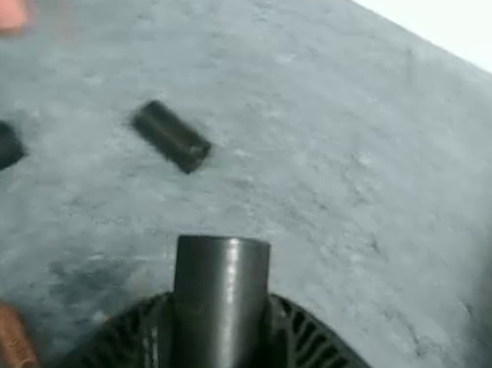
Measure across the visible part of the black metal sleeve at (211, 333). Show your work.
Physical size ≈ 1.9 cm
Endpoints: (171, 331), (264, 337)
Apparent size = √((264 − 171)² + (337 − 331)²) = 93 px
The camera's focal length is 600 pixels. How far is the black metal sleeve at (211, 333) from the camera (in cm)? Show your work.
Depth = focal length × physical size / apparent size = 600 × 1.9 / 93 = 12.3 cm
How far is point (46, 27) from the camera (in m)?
0.315
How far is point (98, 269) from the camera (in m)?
0.221
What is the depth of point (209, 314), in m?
0.119
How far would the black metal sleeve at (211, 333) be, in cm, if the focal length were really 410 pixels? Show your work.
Depth = focal length × physical size / apparent size = 410 × 1.9 / 93 = 8.4 cm
